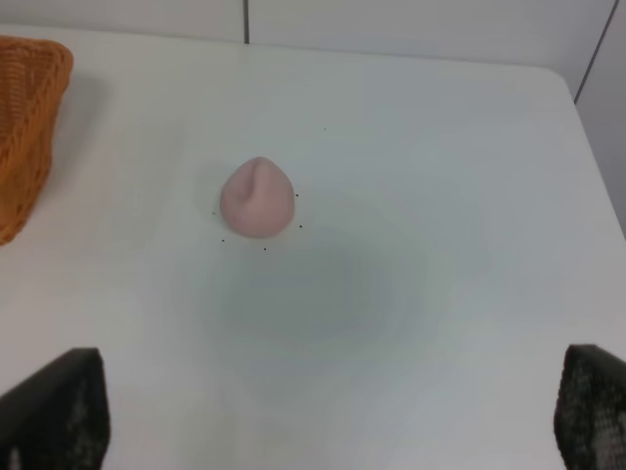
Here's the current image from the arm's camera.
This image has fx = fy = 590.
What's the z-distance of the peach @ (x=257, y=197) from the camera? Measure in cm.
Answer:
47.9
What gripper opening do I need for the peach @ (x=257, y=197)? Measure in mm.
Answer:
64
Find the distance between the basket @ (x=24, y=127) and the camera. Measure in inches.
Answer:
17.7
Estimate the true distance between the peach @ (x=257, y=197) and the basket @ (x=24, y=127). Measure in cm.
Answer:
18.0
